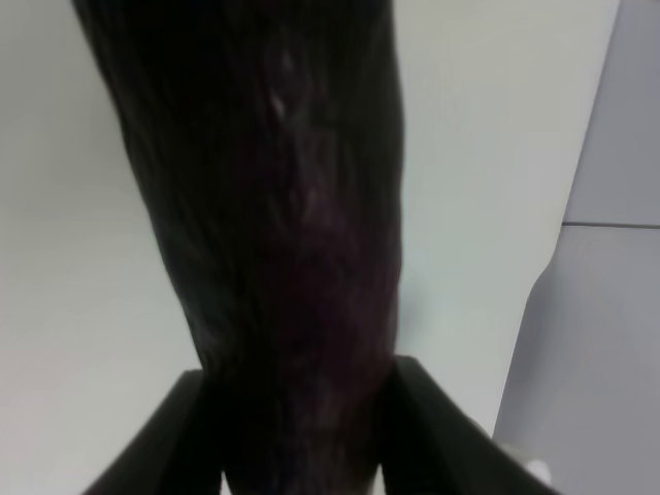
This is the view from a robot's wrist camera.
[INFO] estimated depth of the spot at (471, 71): 0.494 m
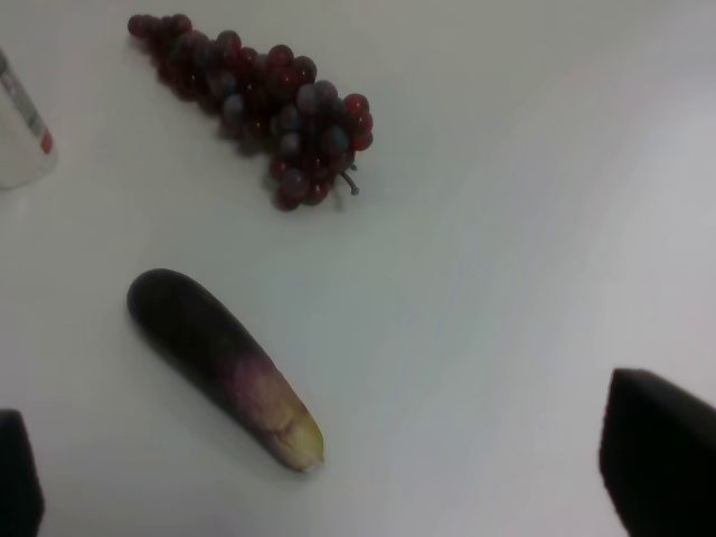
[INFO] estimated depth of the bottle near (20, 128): 0.464 m
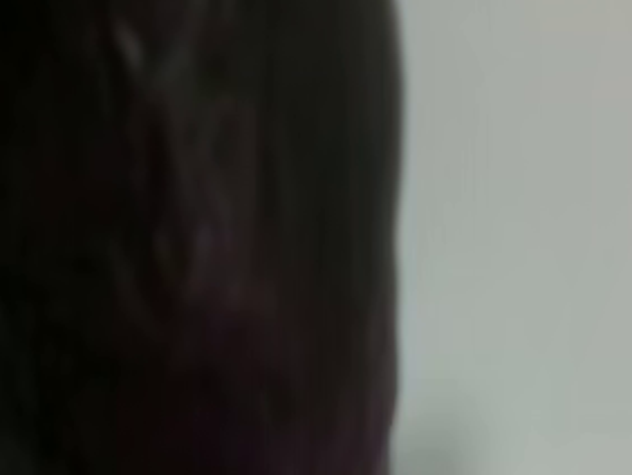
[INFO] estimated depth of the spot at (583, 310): 0.511 m
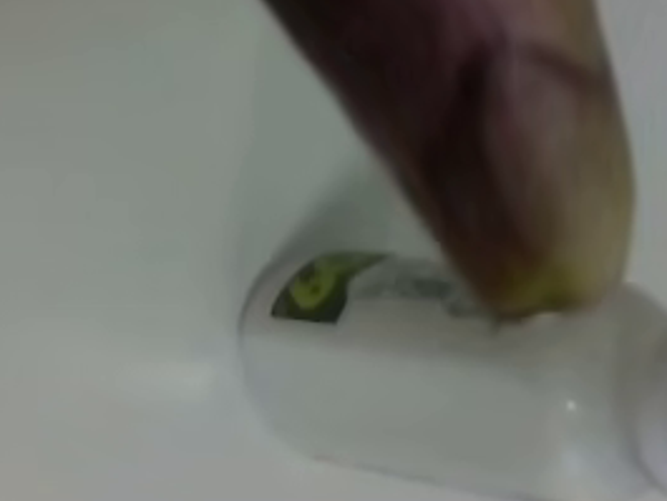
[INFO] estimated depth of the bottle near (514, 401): 0.348 m
